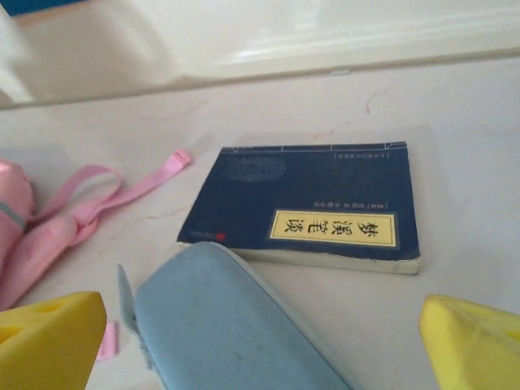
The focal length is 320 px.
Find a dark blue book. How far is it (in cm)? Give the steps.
Position in the image: (322, 205)
Edges: (192, 208), (413, 208)
Size in the image = 413 − 192 = 221 px
Physical size ≈ 18.3 cm
Distance from the camera = focal length × physical size / size in the image = 320 × 18.3 / 221 = 26.5 cm
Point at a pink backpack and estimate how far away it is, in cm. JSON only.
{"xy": [33, 240], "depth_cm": 28.9}
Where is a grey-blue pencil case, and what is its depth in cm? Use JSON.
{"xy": [214, 329], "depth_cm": 18.6}
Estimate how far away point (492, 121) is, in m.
0.30
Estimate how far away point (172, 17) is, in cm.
43.4
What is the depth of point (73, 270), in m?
0.29
